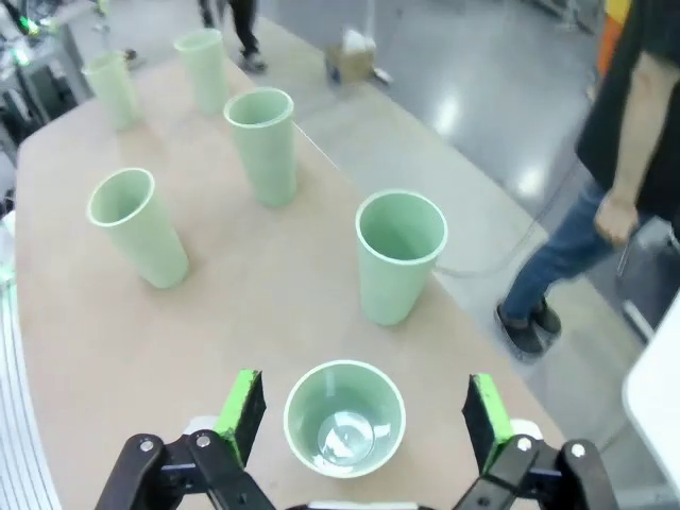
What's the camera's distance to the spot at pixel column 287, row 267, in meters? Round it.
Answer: I'd say 0.53 m.
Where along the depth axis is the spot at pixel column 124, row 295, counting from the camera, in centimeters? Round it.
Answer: Somewhere near 50 cm.
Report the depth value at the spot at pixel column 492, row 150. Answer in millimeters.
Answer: Close to 2062 mm.
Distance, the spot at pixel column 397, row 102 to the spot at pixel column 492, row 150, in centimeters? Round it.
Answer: About 68 cm.
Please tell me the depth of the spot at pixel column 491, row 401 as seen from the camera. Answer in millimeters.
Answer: 110 mm.
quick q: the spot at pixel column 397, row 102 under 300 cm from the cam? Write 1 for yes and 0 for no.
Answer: 1
